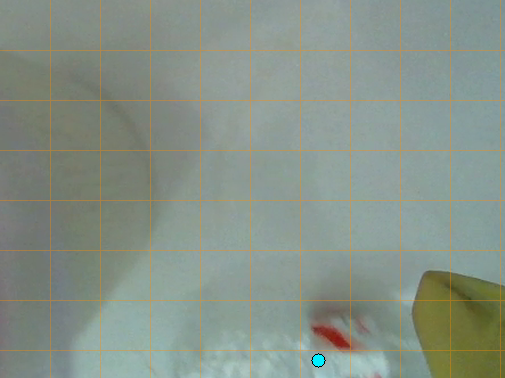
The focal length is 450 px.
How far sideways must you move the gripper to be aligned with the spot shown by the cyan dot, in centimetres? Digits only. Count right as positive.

9.0

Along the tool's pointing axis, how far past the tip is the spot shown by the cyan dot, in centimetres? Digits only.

14.5

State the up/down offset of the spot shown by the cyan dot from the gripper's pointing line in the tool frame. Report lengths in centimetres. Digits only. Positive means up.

-21.9

